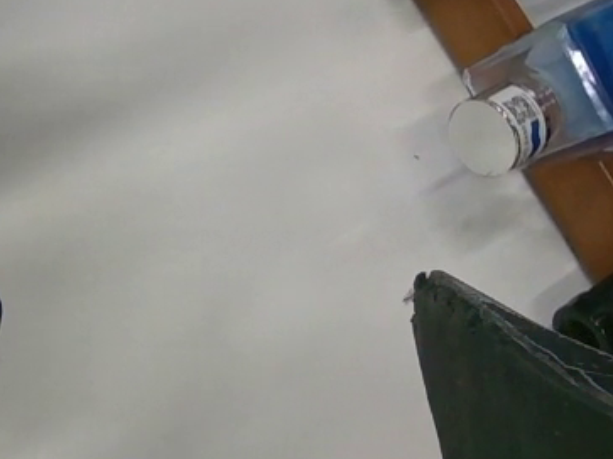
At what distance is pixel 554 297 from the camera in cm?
37.3

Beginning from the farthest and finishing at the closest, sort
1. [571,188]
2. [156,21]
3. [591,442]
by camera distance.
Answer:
[571,188]
[156,21]
[591,442]

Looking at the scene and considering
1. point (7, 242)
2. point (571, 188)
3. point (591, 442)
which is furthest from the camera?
point (571, 188)

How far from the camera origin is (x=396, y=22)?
0.382 meters

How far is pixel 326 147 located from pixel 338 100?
2.7cm

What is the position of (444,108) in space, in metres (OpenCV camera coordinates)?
(0.069, -0.061, 0.379)

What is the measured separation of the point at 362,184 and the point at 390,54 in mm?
76

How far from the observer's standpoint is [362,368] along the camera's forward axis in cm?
31.4

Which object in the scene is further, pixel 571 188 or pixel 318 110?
pixel 571 188

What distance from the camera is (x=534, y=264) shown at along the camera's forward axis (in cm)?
37.4

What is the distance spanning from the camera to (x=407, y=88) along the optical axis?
373mm

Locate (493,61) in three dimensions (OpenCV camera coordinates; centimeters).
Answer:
(7.8, -7.2, 32.0)

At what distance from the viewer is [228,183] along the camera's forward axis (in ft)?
1.025

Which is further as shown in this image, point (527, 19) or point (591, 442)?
point (527, 19)

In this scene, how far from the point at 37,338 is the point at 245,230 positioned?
9.7 cm

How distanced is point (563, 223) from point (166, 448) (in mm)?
227

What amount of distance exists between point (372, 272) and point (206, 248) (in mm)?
77

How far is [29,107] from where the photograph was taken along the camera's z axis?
28.2 cm

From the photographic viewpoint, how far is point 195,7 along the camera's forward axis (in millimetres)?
331

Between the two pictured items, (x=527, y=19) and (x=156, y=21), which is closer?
(x=156, y=21)

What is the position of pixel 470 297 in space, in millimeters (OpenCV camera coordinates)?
(27, 11, 128)

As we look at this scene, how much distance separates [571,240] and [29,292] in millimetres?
262

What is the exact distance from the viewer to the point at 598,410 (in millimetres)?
84
